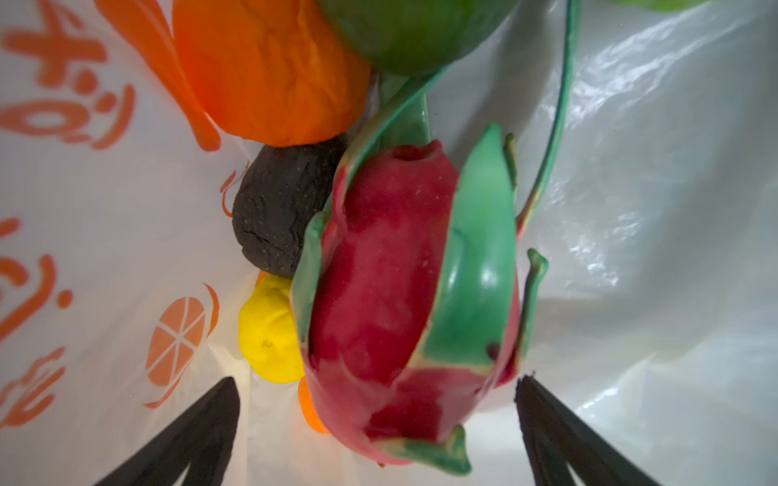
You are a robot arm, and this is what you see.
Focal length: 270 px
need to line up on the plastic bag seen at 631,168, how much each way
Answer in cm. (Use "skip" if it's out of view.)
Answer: right 10.3 cm, then up 6.0 cm
